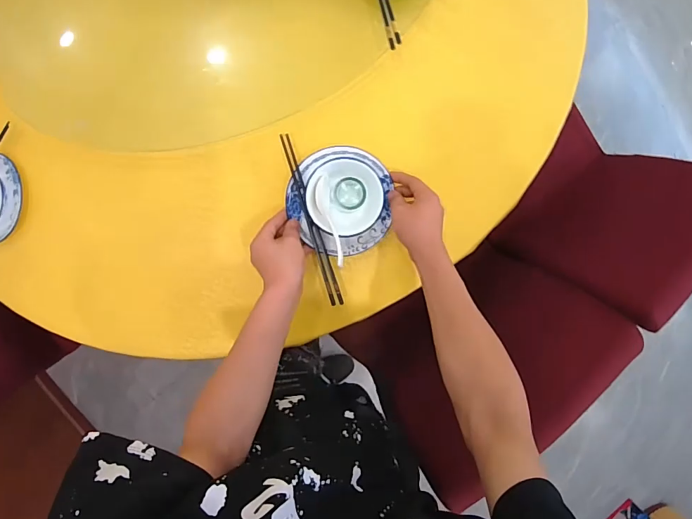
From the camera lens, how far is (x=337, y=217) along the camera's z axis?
2.046 ft

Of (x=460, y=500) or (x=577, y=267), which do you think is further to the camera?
(x=577, y=267)

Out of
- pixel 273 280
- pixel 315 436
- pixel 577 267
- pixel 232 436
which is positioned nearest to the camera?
pixel 232 436

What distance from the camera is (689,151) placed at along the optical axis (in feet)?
4.91

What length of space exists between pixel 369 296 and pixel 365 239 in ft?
0.31

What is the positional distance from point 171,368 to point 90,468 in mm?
1262

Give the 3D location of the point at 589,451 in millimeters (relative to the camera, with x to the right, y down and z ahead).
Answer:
(1113, 891, 1635)

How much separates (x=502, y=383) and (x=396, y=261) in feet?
1.02

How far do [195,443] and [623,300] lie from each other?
2.203ft

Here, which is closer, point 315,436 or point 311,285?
point 315,436

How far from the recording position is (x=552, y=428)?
21.74 inches

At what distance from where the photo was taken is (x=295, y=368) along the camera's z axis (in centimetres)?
68.7

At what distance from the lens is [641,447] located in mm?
1722

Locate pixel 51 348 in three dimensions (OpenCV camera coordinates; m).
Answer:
(-0.848, 0.257, 1.021)

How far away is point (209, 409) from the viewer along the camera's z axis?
441mm

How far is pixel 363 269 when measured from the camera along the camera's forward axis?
26.86 inches

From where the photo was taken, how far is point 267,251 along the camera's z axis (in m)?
0.57

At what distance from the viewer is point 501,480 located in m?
0.35

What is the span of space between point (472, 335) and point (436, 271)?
3.95 inches

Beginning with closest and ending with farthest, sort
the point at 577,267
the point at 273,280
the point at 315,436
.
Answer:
1. the point at 315,436
2. the point at 273,280
3. the point at 577,267

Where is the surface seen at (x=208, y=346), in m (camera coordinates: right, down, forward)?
(-0.218, 0.137, 0.658)

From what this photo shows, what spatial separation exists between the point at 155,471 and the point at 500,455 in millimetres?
309
